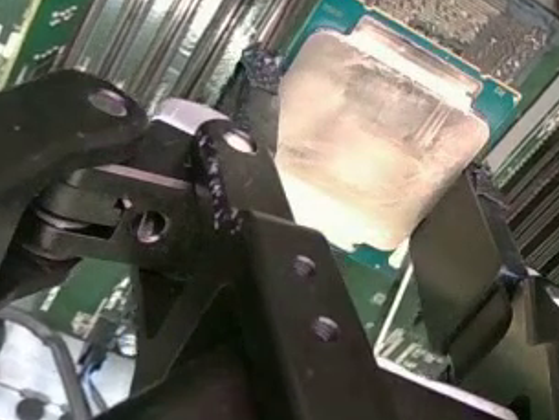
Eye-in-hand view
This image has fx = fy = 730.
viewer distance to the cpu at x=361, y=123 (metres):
0.143
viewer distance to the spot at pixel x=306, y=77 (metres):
0.138
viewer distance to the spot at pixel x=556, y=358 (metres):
0.099
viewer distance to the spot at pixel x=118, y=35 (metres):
0.181
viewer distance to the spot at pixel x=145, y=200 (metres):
0.105
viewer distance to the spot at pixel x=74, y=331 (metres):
0.248
